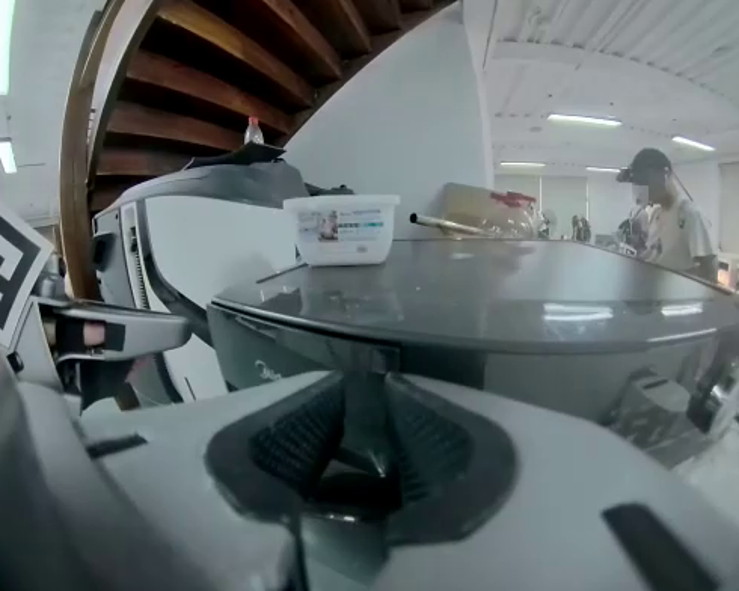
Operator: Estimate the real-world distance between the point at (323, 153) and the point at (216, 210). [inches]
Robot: Approximately 51.9 in.
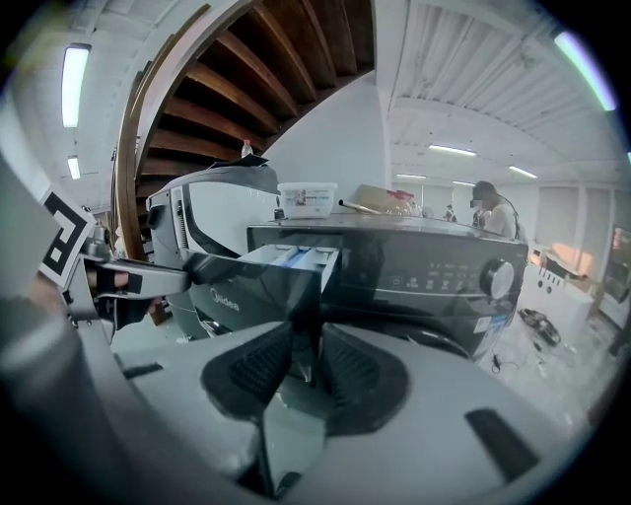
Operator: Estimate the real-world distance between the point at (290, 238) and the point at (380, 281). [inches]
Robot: Approximately 6.7 in.
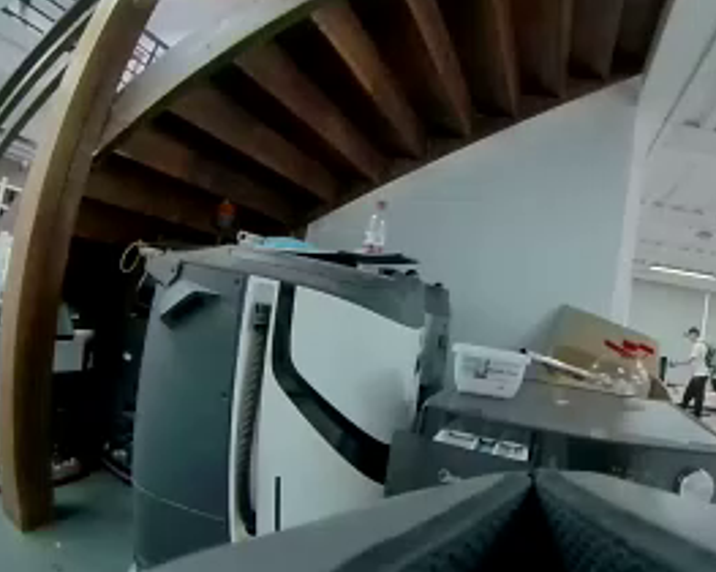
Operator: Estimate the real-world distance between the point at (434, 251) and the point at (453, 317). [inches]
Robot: Approximately 14.0 in.
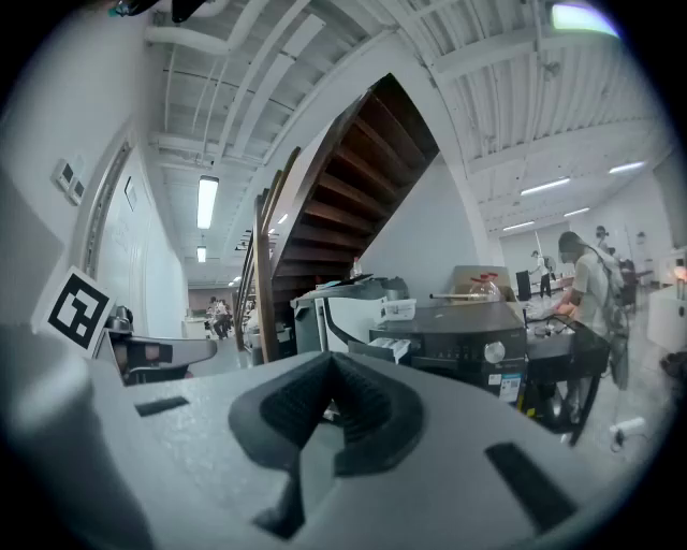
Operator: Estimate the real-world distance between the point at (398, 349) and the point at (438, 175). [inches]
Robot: Approximately 82.4 in.
